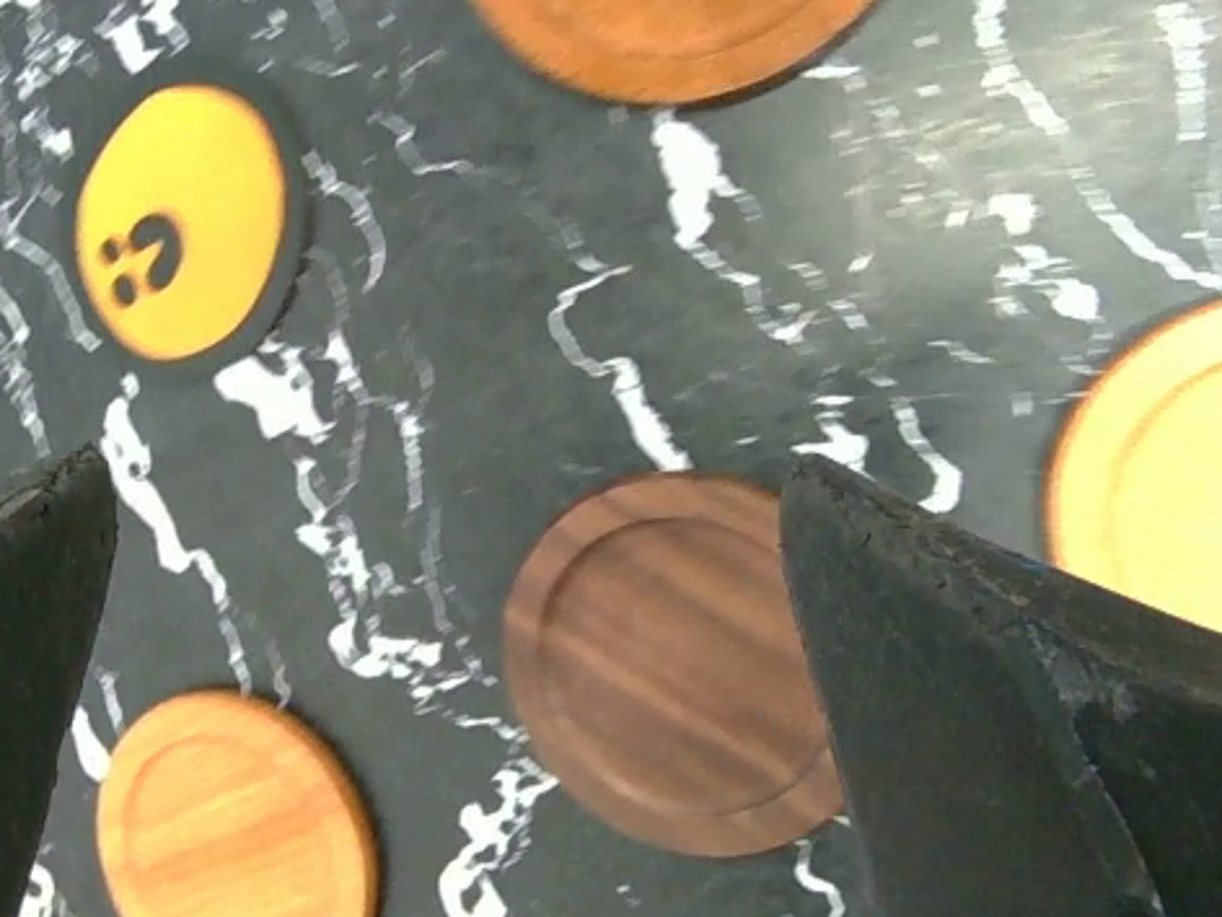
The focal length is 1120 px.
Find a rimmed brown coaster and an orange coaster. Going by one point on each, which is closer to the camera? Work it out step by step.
Rimmed brown coaster: pixel (653, 643), depth ≈ 26.0 cm
Orange coaster: pixel (234, 832), depth ≈ 30.8 cm
Comparison: 26.0 < 30.8
Closer: rimmed brown coaster
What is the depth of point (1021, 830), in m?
0.09
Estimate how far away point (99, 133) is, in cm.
32.1
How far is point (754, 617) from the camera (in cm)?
25.0
